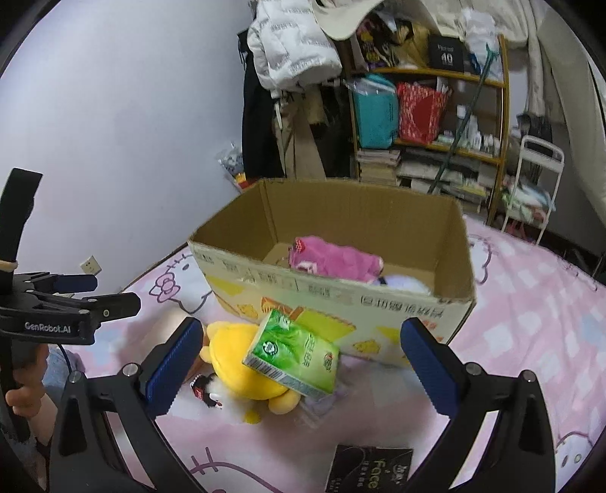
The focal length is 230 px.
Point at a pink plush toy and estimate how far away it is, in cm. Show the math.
Pixel: (312, 255)
Edge pixels: (290, 248), (379, 273)
Size in the image = sqrt((379 - 290)**2 + (273 - 248)**2) = 92 px
Actual size ~ 11.1 cm
Distance = focal length * actual size / size in the image = 230 * 11.1 / 92 = 27.8 cm
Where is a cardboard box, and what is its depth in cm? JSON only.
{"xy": [417, 233], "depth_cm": 24.6}
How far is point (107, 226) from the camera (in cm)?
80.3
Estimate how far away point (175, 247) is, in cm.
112.4
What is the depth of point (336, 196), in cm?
26.7
